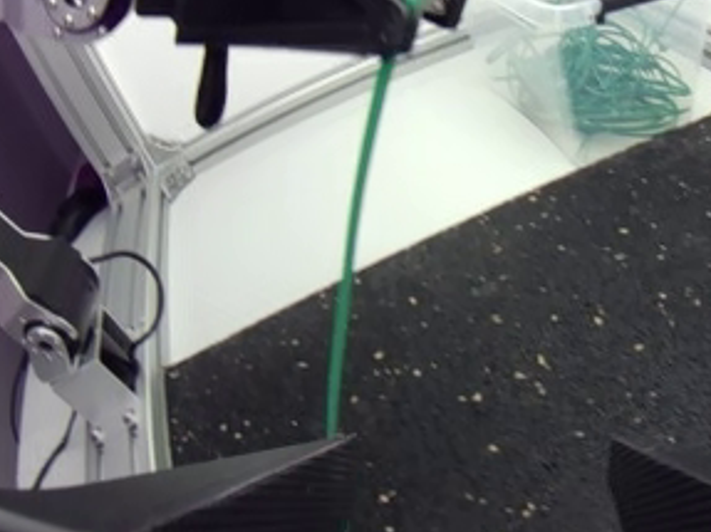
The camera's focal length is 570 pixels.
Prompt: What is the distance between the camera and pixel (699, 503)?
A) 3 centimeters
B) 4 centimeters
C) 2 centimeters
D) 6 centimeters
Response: D) 6 centimeters

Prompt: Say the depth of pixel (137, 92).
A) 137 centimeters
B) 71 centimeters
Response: B) 71 centimeters

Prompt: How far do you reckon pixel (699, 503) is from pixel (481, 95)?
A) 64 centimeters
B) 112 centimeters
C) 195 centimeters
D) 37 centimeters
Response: A) 64 centimeters

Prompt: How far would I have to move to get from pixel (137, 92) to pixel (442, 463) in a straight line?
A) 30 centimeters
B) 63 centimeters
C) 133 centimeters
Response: B) 63 centimeters

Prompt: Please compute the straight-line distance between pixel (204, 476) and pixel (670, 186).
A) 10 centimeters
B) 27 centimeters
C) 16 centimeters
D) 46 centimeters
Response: D) 46 centimeters

